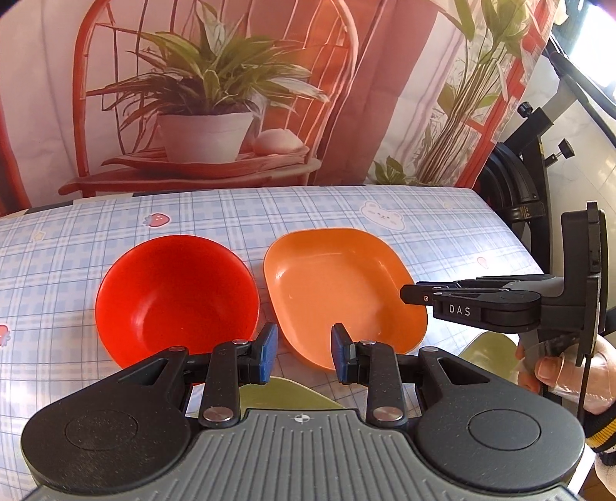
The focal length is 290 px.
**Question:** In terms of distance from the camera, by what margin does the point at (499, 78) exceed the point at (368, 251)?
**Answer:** 12.3 centimeters

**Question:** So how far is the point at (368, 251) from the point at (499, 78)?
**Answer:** 55.3 centimeters

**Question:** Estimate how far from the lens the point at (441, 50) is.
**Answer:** 36.5 centimeters

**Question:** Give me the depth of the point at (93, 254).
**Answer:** 24.4 centimeters

